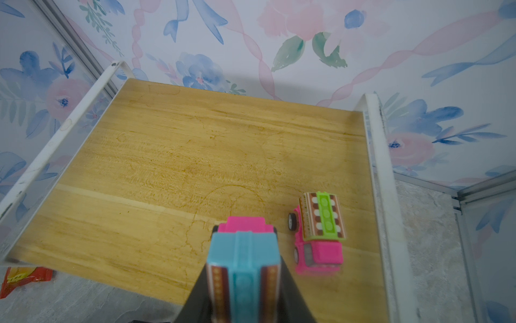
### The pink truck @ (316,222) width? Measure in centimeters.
3.4

